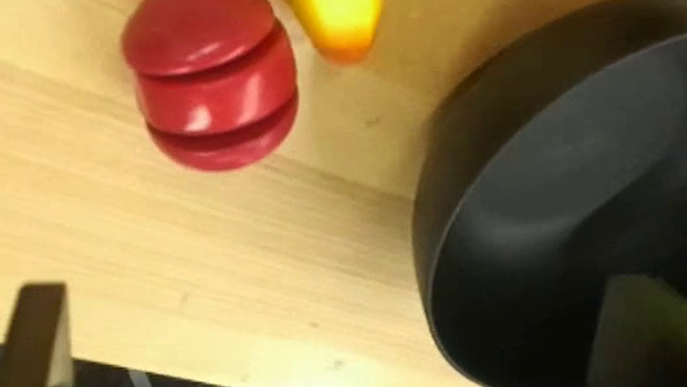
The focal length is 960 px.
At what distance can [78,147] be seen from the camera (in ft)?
1.10

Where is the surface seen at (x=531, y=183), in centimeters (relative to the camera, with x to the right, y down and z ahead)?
(7.4, -0.3, 40.8)

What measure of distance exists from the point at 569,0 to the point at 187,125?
5.99 inches

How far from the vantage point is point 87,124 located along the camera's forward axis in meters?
0.33

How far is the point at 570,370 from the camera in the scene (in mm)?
424

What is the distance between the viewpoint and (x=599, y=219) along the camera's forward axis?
1.418ft

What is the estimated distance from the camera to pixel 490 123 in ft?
1.07

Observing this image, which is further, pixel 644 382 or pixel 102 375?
pixel 102 375

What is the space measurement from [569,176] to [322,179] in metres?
0.11

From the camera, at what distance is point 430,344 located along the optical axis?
45.9 centimetres

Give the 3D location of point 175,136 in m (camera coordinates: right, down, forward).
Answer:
(-0.053, -0.018, 0.298)

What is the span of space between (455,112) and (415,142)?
29mm

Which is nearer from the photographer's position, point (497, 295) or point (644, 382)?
point (644, 382)

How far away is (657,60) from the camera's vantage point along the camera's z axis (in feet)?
1.26

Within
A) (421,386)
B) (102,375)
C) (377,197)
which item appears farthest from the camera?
(102,375)

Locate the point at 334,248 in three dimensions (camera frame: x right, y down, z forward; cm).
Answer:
(-0.4, 2.3, 40.0)

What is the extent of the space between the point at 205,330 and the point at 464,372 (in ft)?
0.36

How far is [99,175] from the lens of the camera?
343mm

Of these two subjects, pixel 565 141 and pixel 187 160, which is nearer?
pixel 187 160

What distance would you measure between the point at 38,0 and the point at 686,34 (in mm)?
195

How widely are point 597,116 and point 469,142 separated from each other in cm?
8.6

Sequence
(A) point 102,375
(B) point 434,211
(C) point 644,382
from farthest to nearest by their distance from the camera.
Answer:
(A) point 102,375
(B) point 434,211
(C) point 644,382

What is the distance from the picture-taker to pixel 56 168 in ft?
1.10
